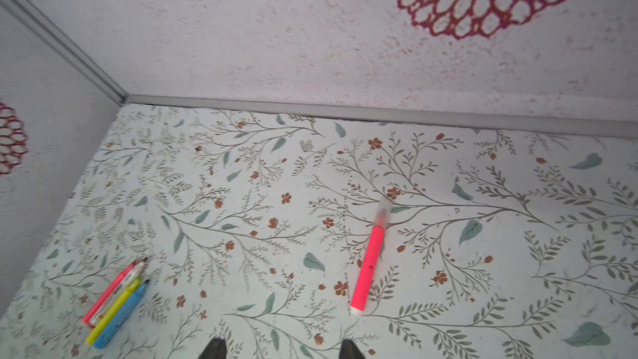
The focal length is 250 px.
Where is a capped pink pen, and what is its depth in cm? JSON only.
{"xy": [367, 265], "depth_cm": 29.0}
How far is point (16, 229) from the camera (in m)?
0.544
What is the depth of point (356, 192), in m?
0.339
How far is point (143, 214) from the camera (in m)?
0.461
